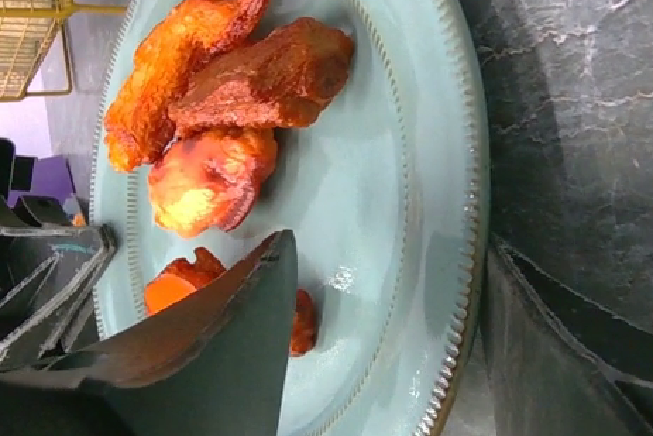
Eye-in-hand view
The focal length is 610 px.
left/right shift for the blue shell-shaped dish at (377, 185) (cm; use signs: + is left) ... +0.2
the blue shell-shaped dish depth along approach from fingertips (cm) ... 2.1
